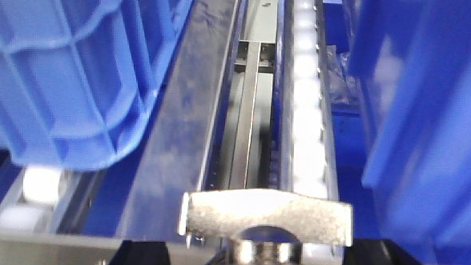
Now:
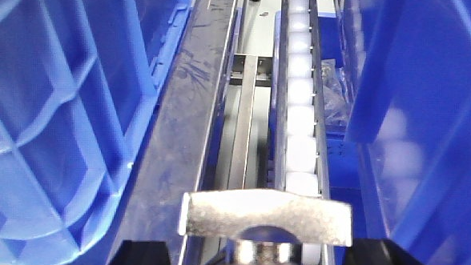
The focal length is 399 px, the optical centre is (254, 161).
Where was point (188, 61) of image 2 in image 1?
[204, 10]
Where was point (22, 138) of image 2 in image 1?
[79, 33]
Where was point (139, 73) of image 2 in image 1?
[162, 14]
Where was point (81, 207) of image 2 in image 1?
[119, 114]
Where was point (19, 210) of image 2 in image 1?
[68, 110]
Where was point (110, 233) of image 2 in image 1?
[140, 146]
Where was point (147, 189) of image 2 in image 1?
[173, 108]
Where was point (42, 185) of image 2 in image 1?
[90, 84]
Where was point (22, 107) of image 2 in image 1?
[79, 7]
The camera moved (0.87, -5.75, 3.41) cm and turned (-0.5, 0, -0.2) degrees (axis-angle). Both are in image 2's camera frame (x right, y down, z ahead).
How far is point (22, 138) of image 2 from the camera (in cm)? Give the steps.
In image 1: (79, 33)
Lens distortion: small
Corrected for the turn = (79, 33) rotated by (0.5, 0, 0.2) degrees = (79, 29)
Disparity in y = 29 - 138 = -109 px
Pixels from centre = 29 - 161 = -132 px
Depth = (focal length * move down - pixels from centre * move ahead) / disparity = (399 * (-5.75) - (-132) * 3.41) / (-109) = (-2294.25 - (-450.12)) / (-109) = -1844.13 / (-109) = 16.9 cm
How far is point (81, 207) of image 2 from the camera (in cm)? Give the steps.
In image 1: (119, 114)
Lens distortion: small
Corrected for the turn = (119, 114) rotated by (0.5, 0, 0.2) degrees = (119, 110)
Disparity in y = 110 - 207 = -97 px
Pixels from centre = 110 - 161 = -51 px
Depth = (focal length * move down - pixels from centre * move ahead) / disparity = (399 * (-5.75) - (-51) * 3.41) / (-97) = (-2294.25 - (-173.91)) / (-97) = -2120.34 / (-97) = 21.9 cm
